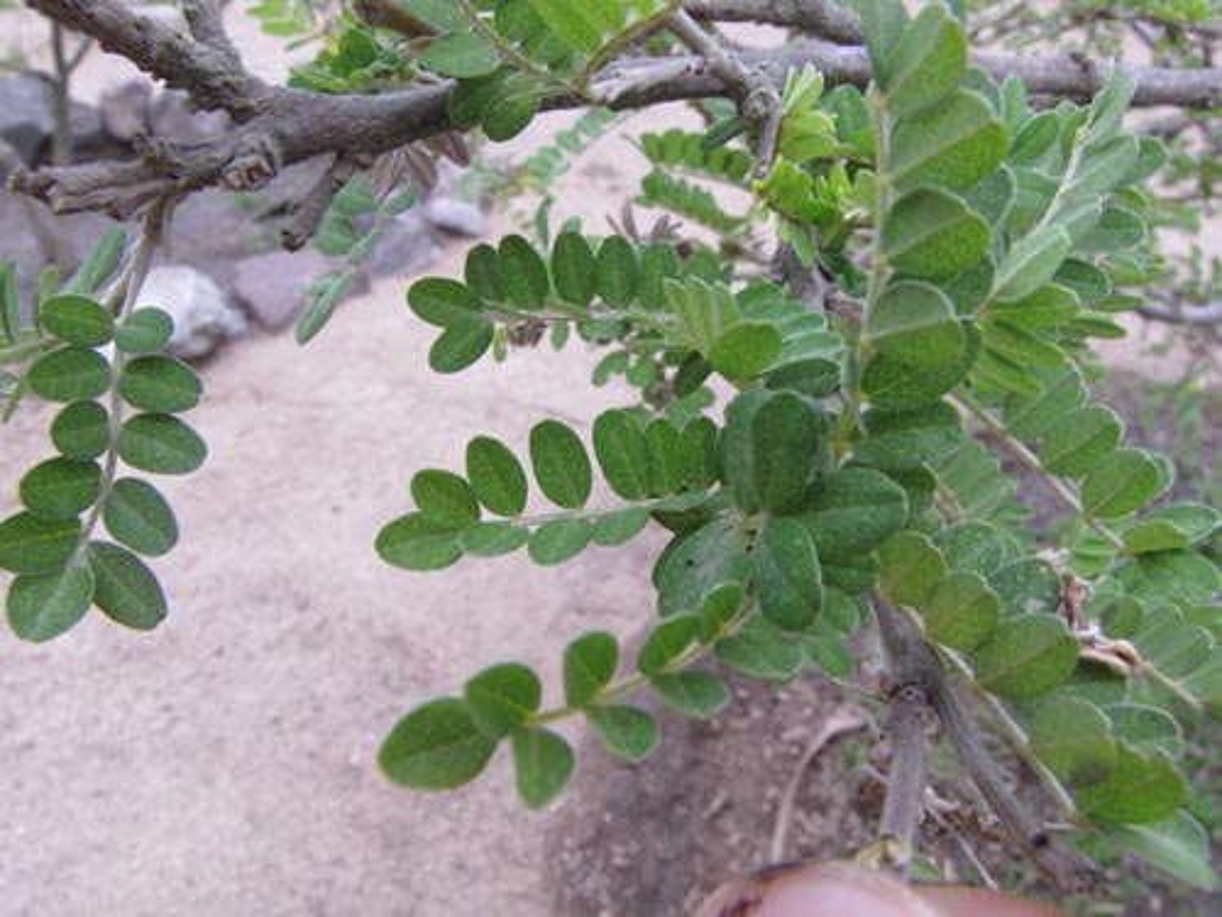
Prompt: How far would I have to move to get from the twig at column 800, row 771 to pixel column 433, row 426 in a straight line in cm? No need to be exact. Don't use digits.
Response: thirty-four centimetres

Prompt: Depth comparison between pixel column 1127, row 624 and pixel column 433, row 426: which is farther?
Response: pixel column 433, row 426

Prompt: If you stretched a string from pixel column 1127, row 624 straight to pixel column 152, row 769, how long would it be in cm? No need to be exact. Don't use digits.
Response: forty-six centimetres

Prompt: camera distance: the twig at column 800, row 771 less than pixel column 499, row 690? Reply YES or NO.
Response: NO

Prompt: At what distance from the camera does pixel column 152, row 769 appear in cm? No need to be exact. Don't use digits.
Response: sixty-four centimetres

